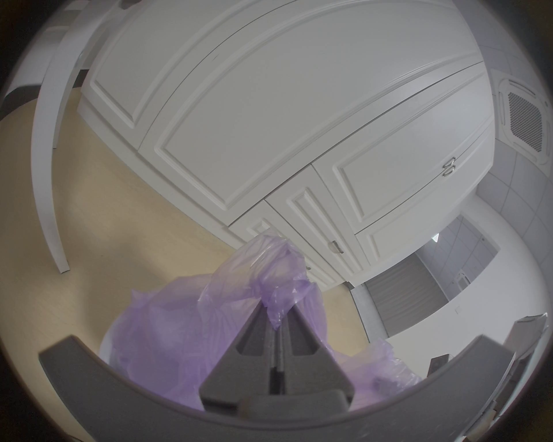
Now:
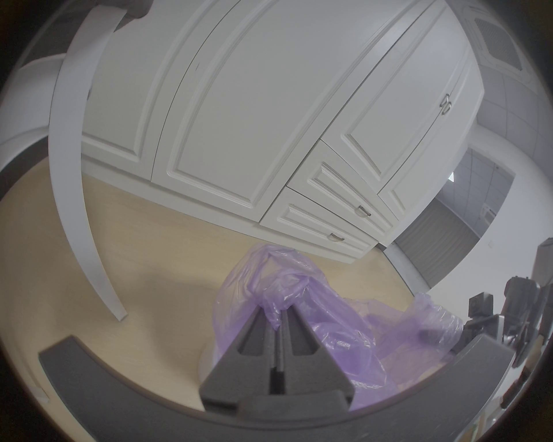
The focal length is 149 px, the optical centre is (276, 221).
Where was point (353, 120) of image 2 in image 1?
[350, 155]
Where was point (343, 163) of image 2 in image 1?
[327, 195]
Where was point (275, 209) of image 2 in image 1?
[247, 219]
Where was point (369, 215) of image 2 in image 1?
[341, 252]
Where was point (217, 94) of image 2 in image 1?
[224, 88]
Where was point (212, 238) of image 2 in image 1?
[176, 227]
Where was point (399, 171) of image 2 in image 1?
[382, 219]
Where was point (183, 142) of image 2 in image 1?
[178, 124]
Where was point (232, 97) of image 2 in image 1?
[238, 96]
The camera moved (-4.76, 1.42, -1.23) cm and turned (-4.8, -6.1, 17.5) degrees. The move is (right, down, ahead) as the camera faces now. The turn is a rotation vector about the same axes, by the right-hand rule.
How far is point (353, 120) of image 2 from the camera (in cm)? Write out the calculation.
In image 1: (350, 155)
Lens distortion: too large to triangulate
Depth ≈ 37.6 cm
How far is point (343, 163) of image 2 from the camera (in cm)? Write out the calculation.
In image 1: (327, 195)
Lens distortion: too large to triangulate
Depth ≈ 46.5 cm
